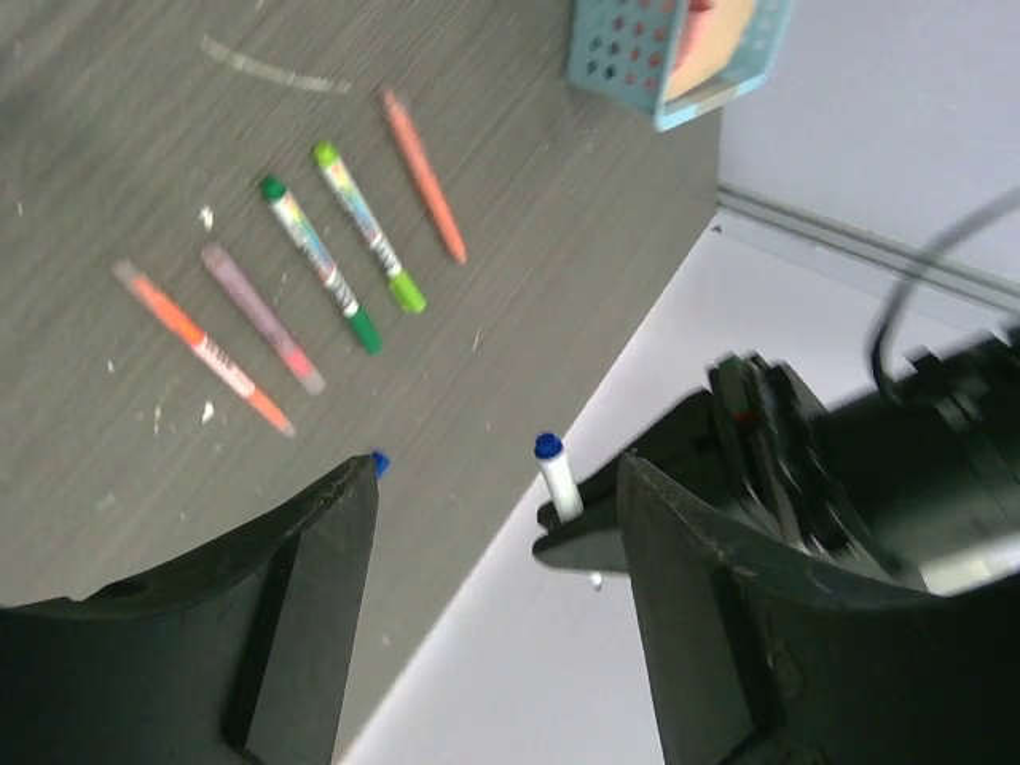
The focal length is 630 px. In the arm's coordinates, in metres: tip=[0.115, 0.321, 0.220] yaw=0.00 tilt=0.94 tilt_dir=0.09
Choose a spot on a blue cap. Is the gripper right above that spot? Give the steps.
Blue cap: pixel (547, 445)
Where the gripper would land: (61, 207)
Gap right in the picture ≈ 0.040 m
Gap up in the picture ≈ -0.039 m
Picture right, in the arm's axes = (cos(yaw), sin(yaw)) = (cos(0.00), sin(0.00)) = (1.000, 0.000)
Picture up, in the arm's axes = (-sin(yaw), cos(yaw)) = (0.000, 1.000)
Move = gap right · picture right + gap up · picture up = 0.040 · (1.000, 0.000) + (-0.039) · (0.000, 1.000) = (0.040, -0.039) m
Goal = tip + move = (0.115, 0.321) + (0.040, -0.039) = (0.155, 0.282) m
Length of the move = √(0.040² + (-0.039)²) = 0.056 m
Lined up (within 0.02 m)? 0.056 ≥ 0.02, so no
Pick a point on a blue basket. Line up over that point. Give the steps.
Blue basket: pixel (625, 40)
Where the gripper would land: (61, 207)
Gap right in the picture ≈ 0.332 m
Gap up in the picture ≈ -0.013 m (measured parallel to the ground, though from here the point appears above the landing spot)
Picture right, in the arm's axes = (cos(yaw), sin(yaw)) = (cos(0.00), sin(0.00)) = (1.000, 0.000)
Picture up, in the arm's axes = (-sin(yaw), cos(yaw)) = (0.000, 1.000)
Move = gap right · picture right + gap up · picture up = 0.332 · (1.000, 0.000) + (-0.013) · (0.000, 1.000) = (0.332, -0.013) m
Goal = tip + move = (0.115, 0.321) + (0.332, -0.013) = (0.447, 0.308) m
Length of the move = √(0.332² + (-0.013)²) = 0.332 m
Lined up to begin with (within 0.02 m)? 0.332 ≥ 0.02, so no
